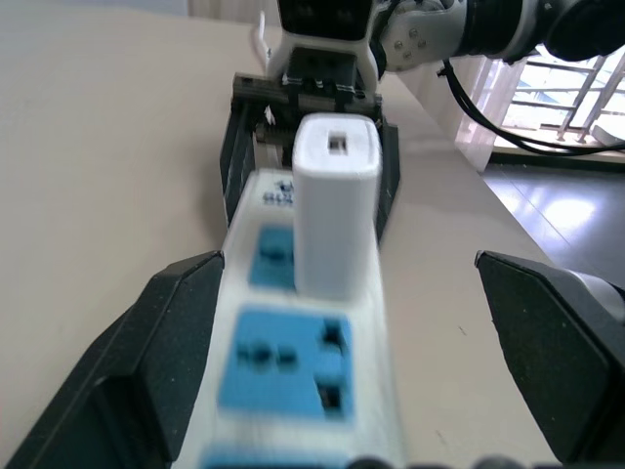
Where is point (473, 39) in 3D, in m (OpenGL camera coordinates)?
(0.115, 0.140, -0.273)

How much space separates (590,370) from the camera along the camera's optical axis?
0.204 ft

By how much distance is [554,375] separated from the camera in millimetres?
72

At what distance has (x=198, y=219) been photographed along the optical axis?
0.207 m

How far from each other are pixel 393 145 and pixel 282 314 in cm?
12.0

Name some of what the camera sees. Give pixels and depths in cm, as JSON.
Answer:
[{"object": "charger", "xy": [336, 196], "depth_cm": 10.7}]

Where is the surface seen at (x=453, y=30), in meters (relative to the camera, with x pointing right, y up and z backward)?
(0.098, 0.143, -0.266)

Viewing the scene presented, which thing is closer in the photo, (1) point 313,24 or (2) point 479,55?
(1) point 313,24

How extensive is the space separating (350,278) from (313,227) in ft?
0.073

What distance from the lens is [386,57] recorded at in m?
0.260

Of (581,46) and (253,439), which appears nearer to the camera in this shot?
(253,439)

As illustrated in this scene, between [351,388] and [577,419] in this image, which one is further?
[351,388]

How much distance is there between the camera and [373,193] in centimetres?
11.0

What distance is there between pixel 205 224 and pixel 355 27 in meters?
0.123

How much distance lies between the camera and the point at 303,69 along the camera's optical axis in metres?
0.196

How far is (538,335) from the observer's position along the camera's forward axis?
7.6 cm

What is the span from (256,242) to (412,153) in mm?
202

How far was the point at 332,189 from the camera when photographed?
4.15 inches
